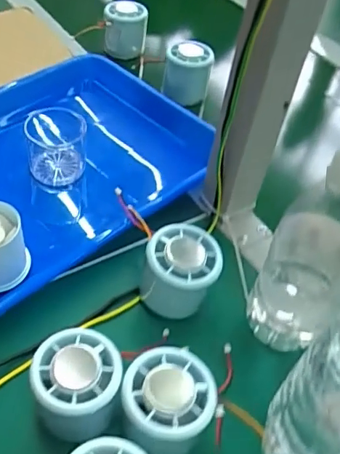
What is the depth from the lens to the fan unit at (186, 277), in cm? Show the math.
Edge pixels: (181, 223), (181, 319)
Real size across the line of sight ≈ 7.6 cm
Size in the image = 319 − 223 = 96 px
Focal length ≈ 500 px
Distance from the camera = focal length × real size ÷ size in the image = 500 × 7.6 ÷ 96 = 39.6 cm
